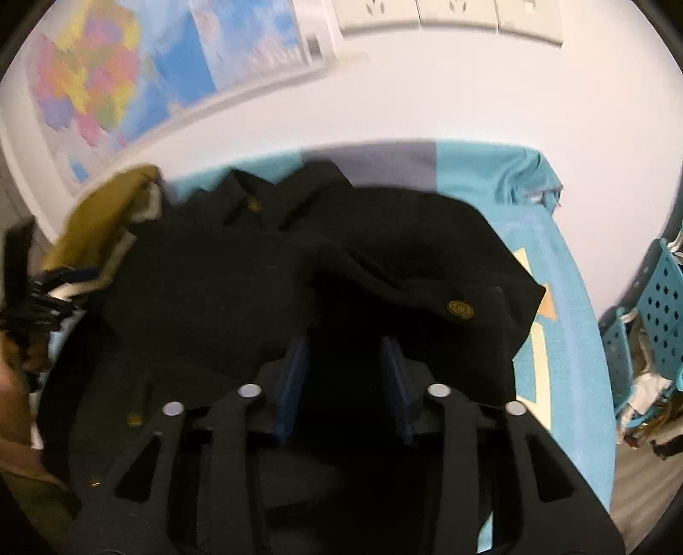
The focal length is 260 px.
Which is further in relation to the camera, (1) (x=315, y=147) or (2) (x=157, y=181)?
(2) (x=157, y=181)

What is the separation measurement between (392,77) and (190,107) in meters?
0.282

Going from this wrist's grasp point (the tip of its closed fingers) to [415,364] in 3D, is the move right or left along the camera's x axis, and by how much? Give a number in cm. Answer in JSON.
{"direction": "right", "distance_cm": 2.6}

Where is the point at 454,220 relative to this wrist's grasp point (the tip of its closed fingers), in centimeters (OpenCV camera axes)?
(8.2, -8.0, 5.0)

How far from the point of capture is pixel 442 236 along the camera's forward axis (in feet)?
0.570

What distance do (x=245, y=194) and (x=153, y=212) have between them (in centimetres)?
24.0

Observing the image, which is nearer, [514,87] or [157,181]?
[514,87]

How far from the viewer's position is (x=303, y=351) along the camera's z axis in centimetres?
10.6

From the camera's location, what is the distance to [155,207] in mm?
357

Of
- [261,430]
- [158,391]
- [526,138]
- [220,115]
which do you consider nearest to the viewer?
[261,430]

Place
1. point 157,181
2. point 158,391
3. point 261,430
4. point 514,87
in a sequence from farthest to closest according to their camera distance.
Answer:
point 157,181, point 514,87, point 158,391, point 261,430

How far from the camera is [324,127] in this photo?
0.916ft

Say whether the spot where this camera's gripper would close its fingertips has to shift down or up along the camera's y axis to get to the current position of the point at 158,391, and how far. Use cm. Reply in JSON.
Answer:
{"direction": "down", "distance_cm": 4.6}

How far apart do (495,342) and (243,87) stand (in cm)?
36.5

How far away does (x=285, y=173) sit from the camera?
321mm

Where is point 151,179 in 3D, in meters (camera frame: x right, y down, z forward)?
(-0.342, -0.178, 0.353)

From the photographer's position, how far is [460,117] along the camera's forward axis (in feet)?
0.755

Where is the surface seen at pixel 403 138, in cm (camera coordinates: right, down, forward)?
(7.0, -16.2, 26.7)

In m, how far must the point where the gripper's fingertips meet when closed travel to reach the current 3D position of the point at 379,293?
0.035

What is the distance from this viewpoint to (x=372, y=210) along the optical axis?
0.207 meters

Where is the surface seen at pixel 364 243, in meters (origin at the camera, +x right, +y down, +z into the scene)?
(0.015, -0.025, 0.186)

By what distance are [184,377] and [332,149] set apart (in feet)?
0.931

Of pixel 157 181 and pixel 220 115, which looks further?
pixel 157 181

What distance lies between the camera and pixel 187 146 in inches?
12.92

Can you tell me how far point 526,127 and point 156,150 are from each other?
0.562 meters

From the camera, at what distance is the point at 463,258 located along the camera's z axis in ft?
0.524

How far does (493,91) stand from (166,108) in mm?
448
